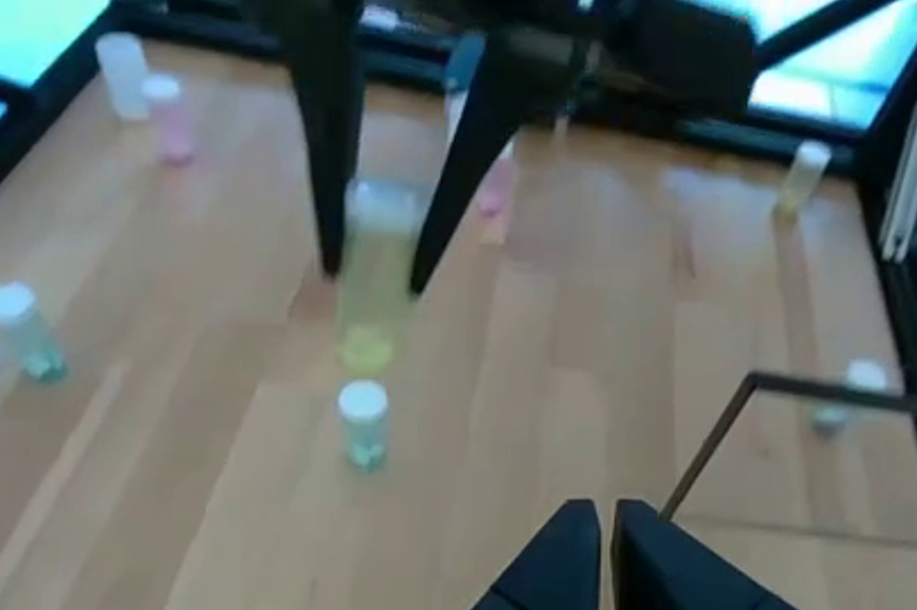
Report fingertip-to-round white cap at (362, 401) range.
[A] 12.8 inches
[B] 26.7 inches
A
